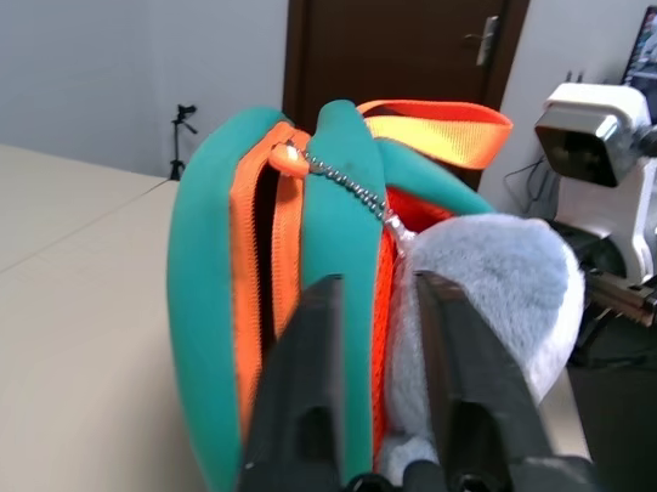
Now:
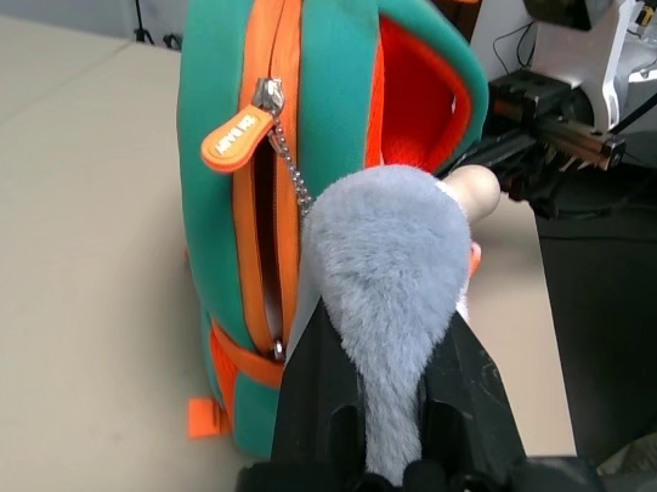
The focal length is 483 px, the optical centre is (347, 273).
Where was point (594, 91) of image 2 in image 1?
[623, 243]
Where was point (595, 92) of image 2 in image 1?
[625, 244]
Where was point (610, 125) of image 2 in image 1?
[643, 277]
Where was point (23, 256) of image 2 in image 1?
[25, 393]
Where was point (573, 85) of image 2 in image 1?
[602, 236]
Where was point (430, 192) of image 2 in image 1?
moved
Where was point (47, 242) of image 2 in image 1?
[53, 377]
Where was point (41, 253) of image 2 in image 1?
[45, 389]
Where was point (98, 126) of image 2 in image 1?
[123, 256]
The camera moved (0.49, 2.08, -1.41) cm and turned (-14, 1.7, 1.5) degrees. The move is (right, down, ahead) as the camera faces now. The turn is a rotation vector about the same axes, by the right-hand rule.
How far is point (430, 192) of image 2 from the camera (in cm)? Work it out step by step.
Match in image 1: it moved, so can't triangulate
Depth ~ 10.3 cm
